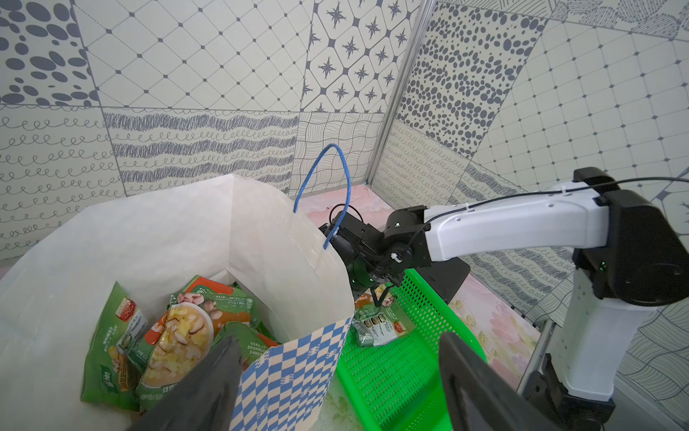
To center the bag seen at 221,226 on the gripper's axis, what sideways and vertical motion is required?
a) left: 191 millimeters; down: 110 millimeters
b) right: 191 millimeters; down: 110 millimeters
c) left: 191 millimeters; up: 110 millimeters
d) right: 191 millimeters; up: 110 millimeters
a) left: 191 millimeters; down: 110 millimeters
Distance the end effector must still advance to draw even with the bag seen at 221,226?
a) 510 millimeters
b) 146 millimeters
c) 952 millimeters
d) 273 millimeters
d) 273 millimeters
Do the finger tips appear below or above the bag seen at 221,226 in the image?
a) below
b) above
a) below
